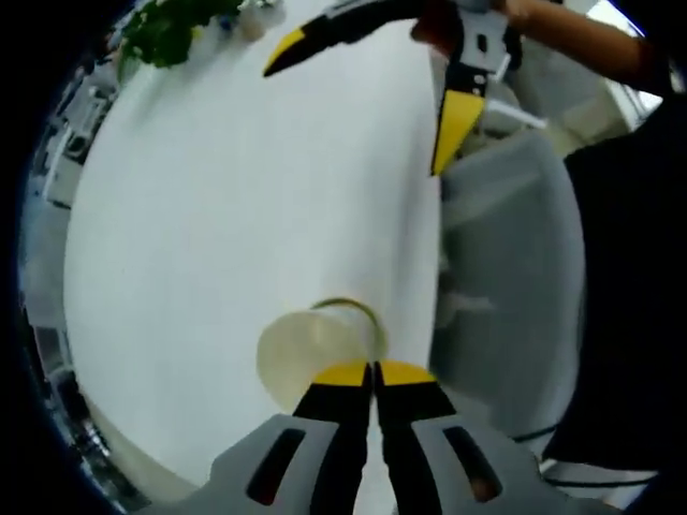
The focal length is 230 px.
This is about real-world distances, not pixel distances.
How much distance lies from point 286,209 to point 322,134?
0.123 meters

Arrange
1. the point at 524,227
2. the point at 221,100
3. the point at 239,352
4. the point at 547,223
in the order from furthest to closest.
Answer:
the point at 221,100, the point at 239,352, the point at 524,227, the point at 547,223

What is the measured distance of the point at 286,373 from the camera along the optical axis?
0.349 ft

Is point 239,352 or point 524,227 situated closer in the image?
point 524,227

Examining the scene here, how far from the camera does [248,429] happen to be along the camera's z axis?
0.247 m

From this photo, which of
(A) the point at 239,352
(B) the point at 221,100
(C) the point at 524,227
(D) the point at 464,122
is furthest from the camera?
(B) the point at 221,100

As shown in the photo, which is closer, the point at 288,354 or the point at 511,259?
the point at 288,354

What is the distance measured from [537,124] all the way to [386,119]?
0.705 metres

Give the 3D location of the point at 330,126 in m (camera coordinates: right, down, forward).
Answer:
(-0.055, -0.201, 0.288)

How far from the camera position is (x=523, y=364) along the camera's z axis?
187 millimetres

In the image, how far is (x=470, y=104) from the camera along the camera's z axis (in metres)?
0.086

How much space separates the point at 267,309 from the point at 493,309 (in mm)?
276

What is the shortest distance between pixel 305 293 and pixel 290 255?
1.97 inches

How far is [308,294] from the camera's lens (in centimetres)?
27.0

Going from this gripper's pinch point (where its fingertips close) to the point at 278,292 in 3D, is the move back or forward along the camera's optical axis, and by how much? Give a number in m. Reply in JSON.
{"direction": "forward", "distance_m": 0.143}

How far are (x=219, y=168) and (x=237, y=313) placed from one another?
0.217 m

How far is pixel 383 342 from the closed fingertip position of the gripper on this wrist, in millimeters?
150

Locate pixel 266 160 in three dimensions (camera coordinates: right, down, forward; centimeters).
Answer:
(-14.3, -14.7, 27.8)

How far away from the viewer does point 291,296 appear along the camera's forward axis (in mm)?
268

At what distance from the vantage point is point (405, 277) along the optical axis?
11.00 inches

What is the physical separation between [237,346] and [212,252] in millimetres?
133

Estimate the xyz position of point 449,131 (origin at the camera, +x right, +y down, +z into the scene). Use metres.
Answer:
(0.040, -0.065, 0.094)

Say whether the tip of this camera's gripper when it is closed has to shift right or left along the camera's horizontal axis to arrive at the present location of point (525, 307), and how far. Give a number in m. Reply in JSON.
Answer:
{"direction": "right", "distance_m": 0.171}

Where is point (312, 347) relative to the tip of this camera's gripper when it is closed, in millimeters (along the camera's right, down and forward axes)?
(-25, -8, -15)

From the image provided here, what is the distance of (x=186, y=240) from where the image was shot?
0.261 metres

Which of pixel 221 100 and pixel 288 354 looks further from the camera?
pixel 221 100

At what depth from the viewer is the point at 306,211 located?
0.277 metres
